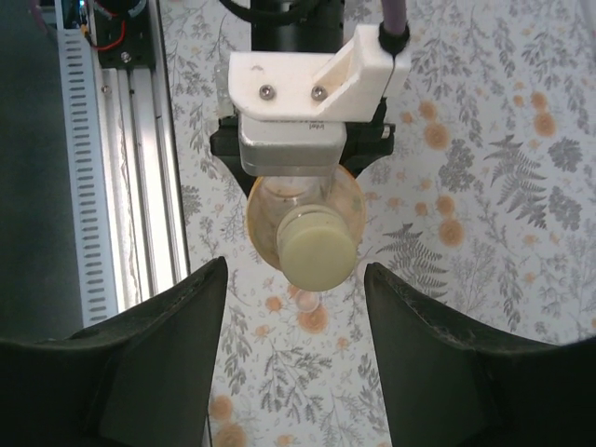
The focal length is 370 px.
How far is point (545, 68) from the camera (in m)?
0.606
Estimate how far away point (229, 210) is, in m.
0.489
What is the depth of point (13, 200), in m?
0.448
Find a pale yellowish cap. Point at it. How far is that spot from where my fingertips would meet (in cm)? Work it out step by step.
Where the fingertips would meet: pixel (295, 269), depth ≈ 14.9 cm
Pale yellowish cap: pixel (315, 244), depth ≈ 13.7 cm
Ahead = object depth − fingertip depth = 13.7 − 14.9 = -1.2 cm
Right of the fingertips ≈ 0.7 cm
Down from the fingertips ≈ -1.1 cm
Total distance = √(ahead² + right² + down²) = √((-1.2)² + 0.7² + (-1.1)²) = 1.8 cm
